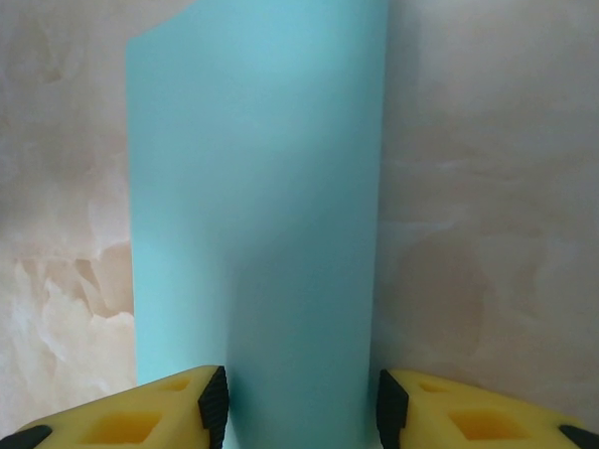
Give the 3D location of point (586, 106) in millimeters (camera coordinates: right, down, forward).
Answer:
(51, -21, 69)

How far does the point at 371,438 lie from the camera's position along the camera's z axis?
9.6cm

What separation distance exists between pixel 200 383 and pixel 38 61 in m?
0.14

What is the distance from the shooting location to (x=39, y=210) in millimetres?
154

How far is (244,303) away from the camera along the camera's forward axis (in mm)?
103

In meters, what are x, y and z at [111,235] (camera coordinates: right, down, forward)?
(-0.064, 0.004, 0.134)

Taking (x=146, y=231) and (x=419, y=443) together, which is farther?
(x=146, y=231)

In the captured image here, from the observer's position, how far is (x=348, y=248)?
91 millimetres

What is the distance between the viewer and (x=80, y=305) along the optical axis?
0.15 metres

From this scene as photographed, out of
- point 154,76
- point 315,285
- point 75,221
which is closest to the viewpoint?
point 315,285

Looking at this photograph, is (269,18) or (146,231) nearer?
(269,18)

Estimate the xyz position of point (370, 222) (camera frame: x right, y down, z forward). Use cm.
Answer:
(1.6, 0.0, 9.0)

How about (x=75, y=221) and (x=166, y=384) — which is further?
(x=75, y=221)

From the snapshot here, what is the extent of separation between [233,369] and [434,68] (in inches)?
3.46

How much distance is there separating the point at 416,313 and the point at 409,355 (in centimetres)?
1.0

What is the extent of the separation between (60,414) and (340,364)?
5.7 cm

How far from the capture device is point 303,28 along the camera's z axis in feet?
0.30

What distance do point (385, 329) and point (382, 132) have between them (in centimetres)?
4.5

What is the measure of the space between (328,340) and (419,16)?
2.88 inches

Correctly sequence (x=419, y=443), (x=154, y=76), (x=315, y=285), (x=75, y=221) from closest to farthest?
(x=419, y=443), (x=315, y=285), (x=154, y=76), (x=75, y=221)

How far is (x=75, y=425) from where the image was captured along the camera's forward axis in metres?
0.06

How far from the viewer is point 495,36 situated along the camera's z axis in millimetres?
75

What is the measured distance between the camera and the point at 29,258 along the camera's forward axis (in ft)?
0.53
